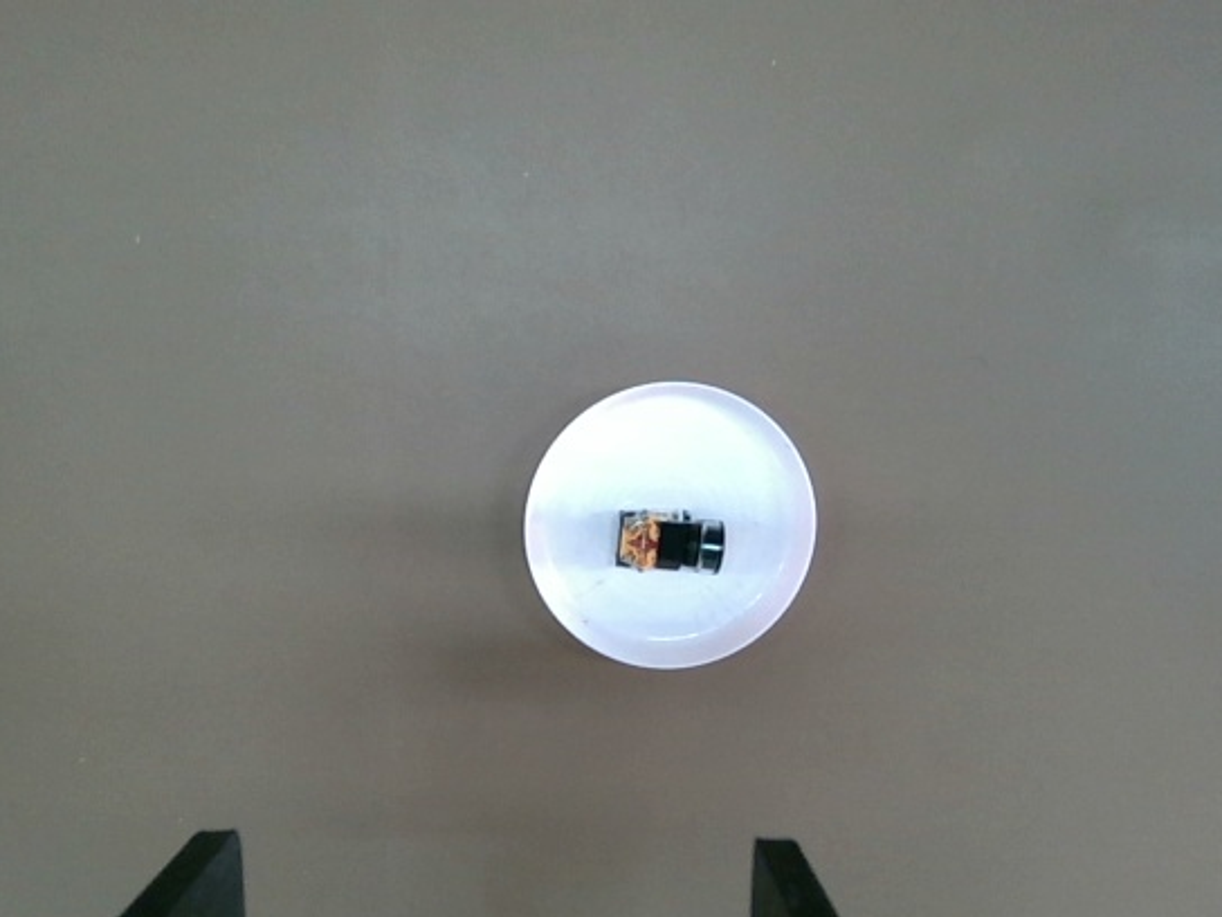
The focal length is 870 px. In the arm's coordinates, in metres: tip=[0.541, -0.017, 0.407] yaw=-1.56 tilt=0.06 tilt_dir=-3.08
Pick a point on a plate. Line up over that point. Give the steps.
Plate: at (580, 484)
Going straight down, the gripper lands at: (537, 526)
Offset right in the image ≈ 0.027 m
Offset up in the image ≈ 0.026 m
Image right, in the arm's axes = (cos(yaw), sin(yaw)) = (cos(-1.56), sin(-1.56)) = (0.011, -1.000)
Image up, in the arm's axes = (-sin(yaw), cos(yaw)) = (1.000, 0.011)
Move = offset right × image right + offset up × image up = 0.027 × (0.011, -1.000) + 0.026 × (1.000, 0.011) = (0.026, -0.027) m
Goal = tip + move = (0.541, -0.017) + (0.026, -0.027) = (0.567, -0.044) m
Distance to move = √(0.026² + (-0.027)²) = 0.037 m
Lined up before the move (within 0.02 m)? 0.037 ≥ 0.02, so no
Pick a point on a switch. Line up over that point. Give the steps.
Switch: at (670, 542)
Going straight down, the gripper lands at: (537, 526)
Offset right in the image ≈ 0.082 m
Offset up in the image ≈ -0.009 m
Image right, in the arm's axes = (cos(yaw), sin(yaw)) = (cos(-1.56), sin(-1.56)) = (0.011, -1.000)
Image up, in the arm's axes = (-sin(yaw), cos(yaw)) = (1.000, 0.011)
Move = offset right × image right + offset up × image up = 0.082 × (0.011, -1.000) + (-0.009) × (1.000, 0.011) = (-0.008, -0.082) m
Goal = tip + move = (0.541, -0.017) + (-0.008, -0.082) = (0.533, -0.099) m
Distance to move = √((-0.008)² + (-0.082)²) = 0.082 m
Lined up before the move (within 0.02 m)? 0.082 ≥ 0.02, so no
